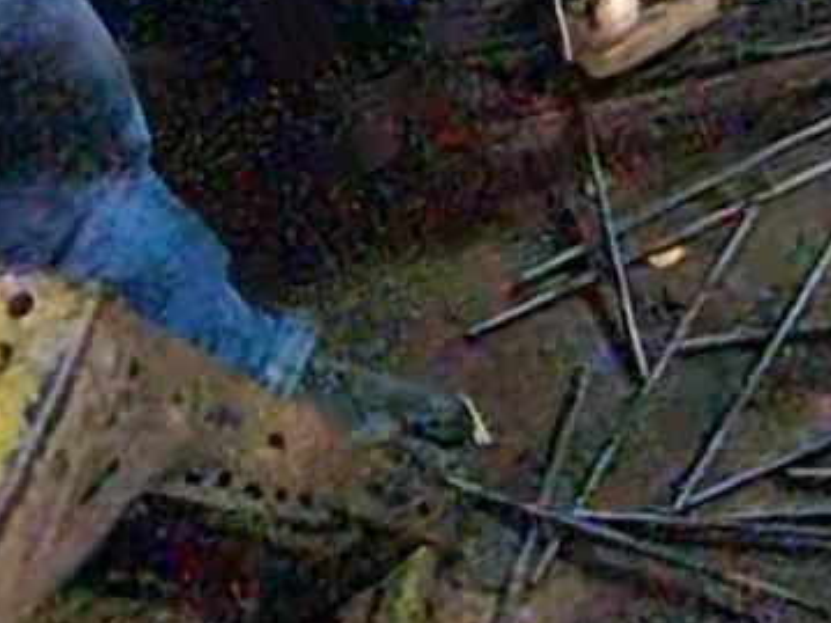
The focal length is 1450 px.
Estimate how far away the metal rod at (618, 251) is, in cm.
104.4
